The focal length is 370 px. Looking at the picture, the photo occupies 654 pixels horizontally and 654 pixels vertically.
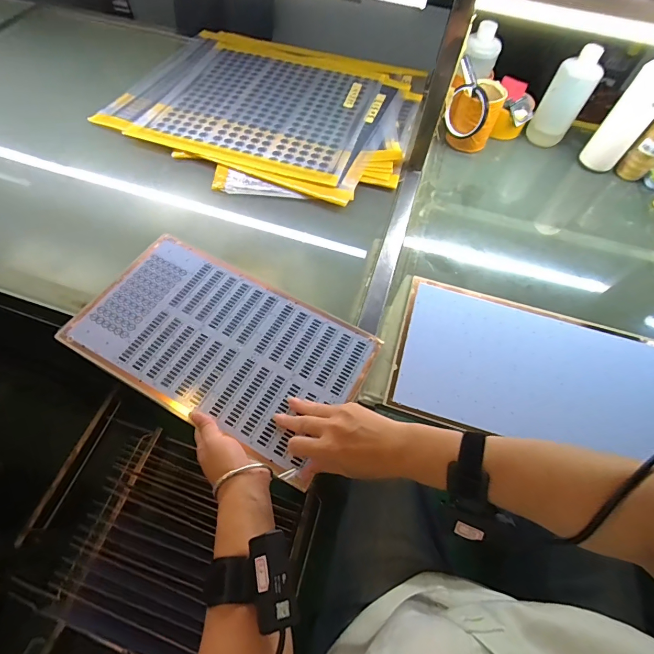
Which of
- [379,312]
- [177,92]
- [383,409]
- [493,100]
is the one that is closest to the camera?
[383,409]

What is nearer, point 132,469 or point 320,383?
point 320,383

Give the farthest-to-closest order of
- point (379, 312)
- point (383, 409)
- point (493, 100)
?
point (493, 100), point (379, 312), point (383, 409)

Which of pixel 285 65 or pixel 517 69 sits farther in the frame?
pixel 285 65

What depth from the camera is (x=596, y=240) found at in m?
0.69

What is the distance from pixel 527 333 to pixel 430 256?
18.9cm

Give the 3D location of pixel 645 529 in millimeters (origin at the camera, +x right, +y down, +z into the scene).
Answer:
(230, 146, 276)

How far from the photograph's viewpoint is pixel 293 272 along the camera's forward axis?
0.63 meters

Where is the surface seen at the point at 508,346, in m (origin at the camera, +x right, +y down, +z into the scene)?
(0.264, 0.028, 0.547)

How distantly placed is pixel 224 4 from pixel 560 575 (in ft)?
6.25

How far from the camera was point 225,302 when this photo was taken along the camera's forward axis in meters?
0.54

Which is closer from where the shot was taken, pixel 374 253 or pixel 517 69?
pixel 374 253

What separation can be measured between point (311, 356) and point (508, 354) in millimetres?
285

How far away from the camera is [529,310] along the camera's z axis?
0.58 m

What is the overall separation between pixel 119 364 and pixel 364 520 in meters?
0.41

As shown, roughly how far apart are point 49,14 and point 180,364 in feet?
3.13

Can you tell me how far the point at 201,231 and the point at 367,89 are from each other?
497mm

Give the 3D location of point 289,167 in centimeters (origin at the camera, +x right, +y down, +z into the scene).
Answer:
(-7.1, -29.3, 67.5)

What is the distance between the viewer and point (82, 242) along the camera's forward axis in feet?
2.08

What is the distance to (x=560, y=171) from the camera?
77.7 cm

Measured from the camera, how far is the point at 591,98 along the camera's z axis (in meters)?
0.64

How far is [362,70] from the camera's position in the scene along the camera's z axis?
2.796ft

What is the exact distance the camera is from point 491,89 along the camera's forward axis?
680 millimetres
